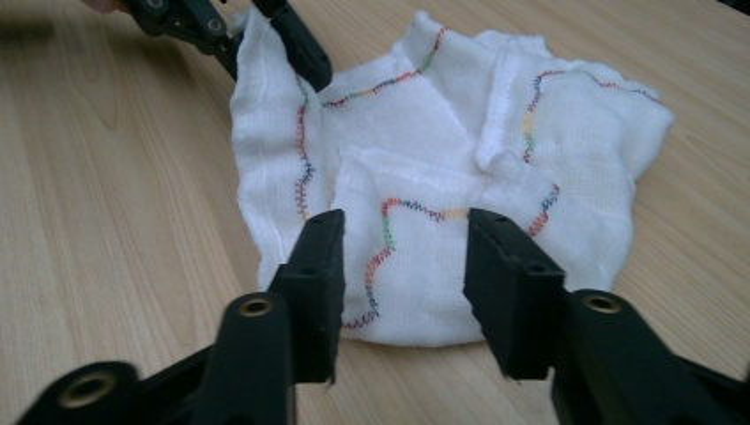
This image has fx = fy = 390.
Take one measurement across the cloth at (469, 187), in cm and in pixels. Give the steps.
Real size ≈ 17.8 cm
Opposite edges: (235, 154), (631, 210)
Size in pixels = √((631 − 235)² + (210 − 154)²) = 400 px
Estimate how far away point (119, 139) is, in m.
0.21
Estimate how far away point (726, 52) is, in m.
0.29
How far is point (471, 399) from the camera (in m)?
0.15
